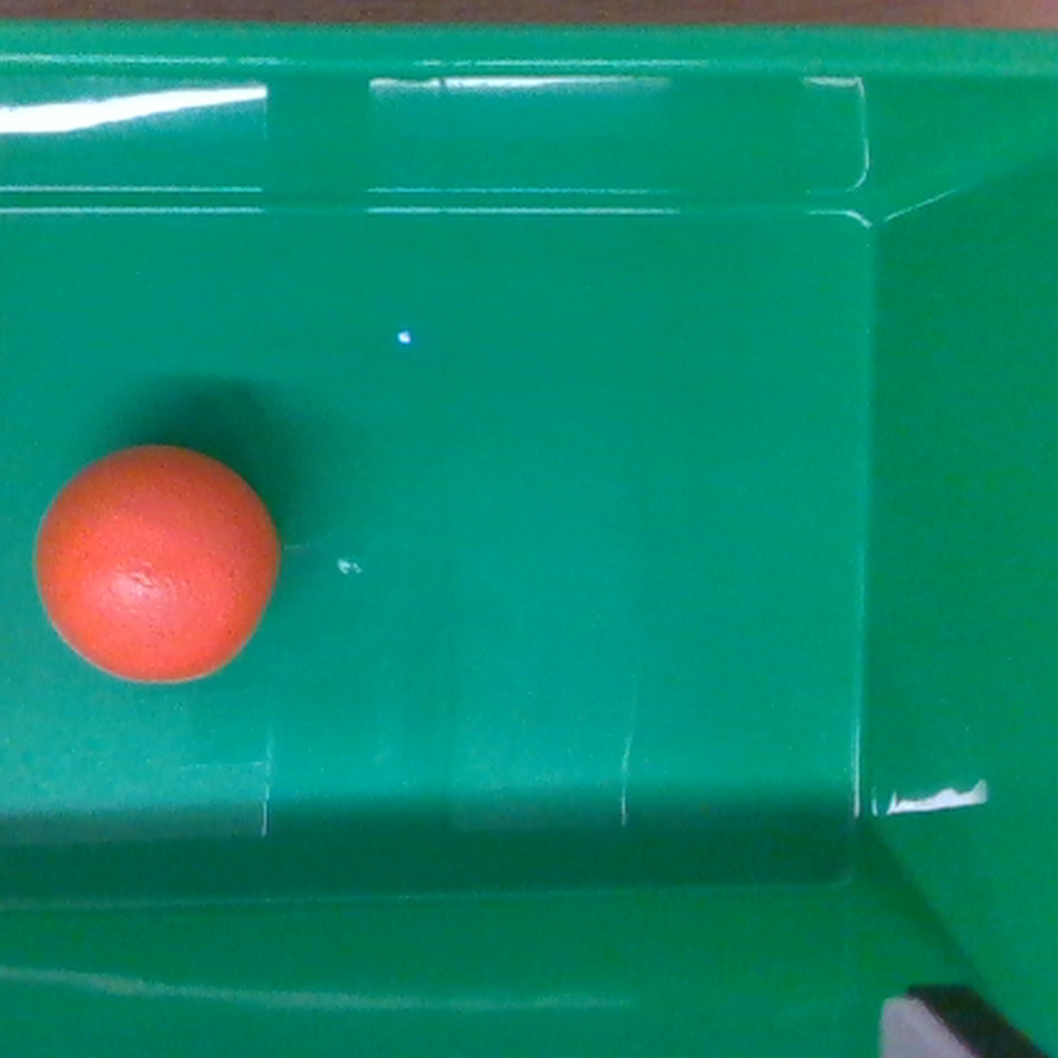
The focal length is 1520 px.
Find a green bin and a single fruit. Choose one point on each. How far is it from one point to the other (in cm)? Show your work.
Green bin: at (984, 362), depth ≈ 44.1 cm
Single fruit: at (158, 563), depth ≈ 43.7 cm
Offset in the image plane ≈ 24.5 cm
Depth offset = 44.1 − 43.7 = 0.4 cm
Total distance = √(offset in the image plane² + depth offset²) = √(24.5² + 0.4²) = 24.5 cm
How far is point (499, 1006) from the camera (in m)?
0.474
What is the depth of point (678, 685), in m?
0.514
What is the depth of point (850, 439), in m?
0.508
